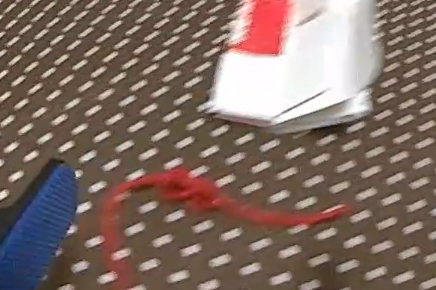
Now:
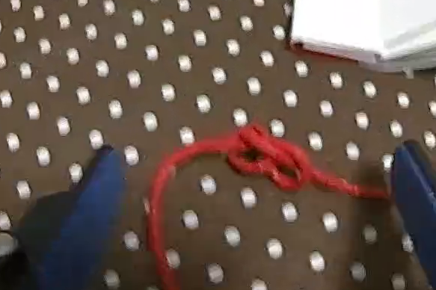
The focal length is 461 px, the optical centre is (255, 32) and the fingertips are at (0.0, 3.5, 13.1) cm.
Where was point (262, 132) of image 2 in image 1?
[186, 175]
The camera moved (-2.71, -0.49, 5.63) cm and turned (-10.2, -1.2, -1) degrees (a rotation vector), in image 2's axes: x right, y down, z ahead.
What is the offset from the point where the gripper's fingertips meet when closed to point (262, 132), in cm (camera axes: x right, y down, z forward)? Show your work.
Same point in image 1: (186, 175)
Lens distortion: small
With the camera's turn undone = (186, 175) rotated by (10.2, 1.2, 1) degrees = (197, 88)
Parallax in x = 197 - 262 = -65 px
Pixels from centre = 197 - 255 = -58 px
Depth = (focal length * move right - pixels from centre * move ahead) / parallax = (461 * (-2.71) - (-58) * 5.63) / (-65) = (-1249.31 - (-326.54)) / (-65) = -922.77 / (-65) = 14.2 cm
Right of the camera = (x - centre x) * depth / focal length = (262 - 255) * 14.2 / 461 = 0.2 cm
Down from the camera = (y - centre y) * depth / focal length = (132 - 32) * 14.2 / 461 = 3.1 cm
Offset = (right, down, depth) - fingertips = (0.2, 3.1, 14.2) - (0.0, 3.5, 13.1) = (0.2, -0.4, 1.1) cm
Would closing now pinch that exact spot? maybe
